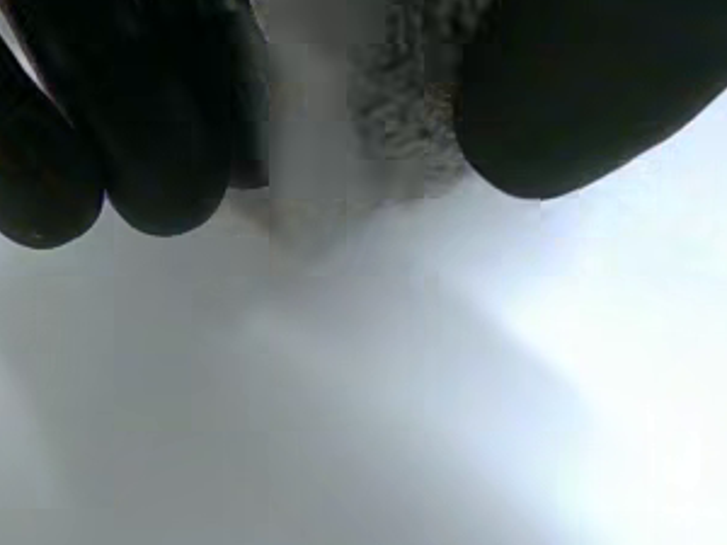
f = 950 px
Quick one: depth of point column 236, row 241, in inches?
7 in.
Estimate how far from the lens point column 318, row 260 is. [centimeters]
18 cm.
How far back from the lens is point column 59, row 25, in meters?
0.12 m.
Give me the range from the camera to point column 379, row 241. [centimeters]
18 cm.
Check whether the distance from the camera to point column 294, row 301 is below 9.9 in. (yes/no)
Yes.
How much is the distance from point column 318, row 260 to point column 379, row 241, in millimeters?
12 mm.
